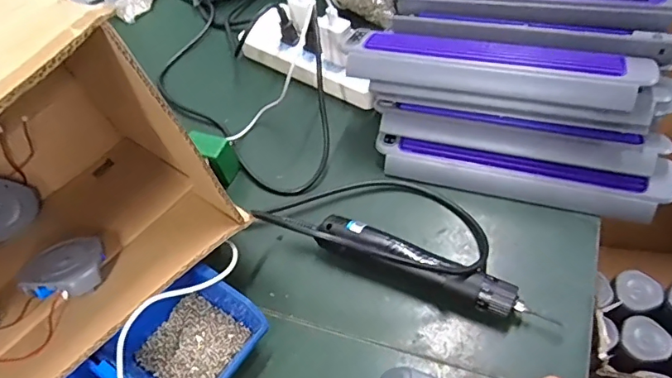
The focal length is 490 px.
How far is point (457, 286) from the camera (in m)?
0.44
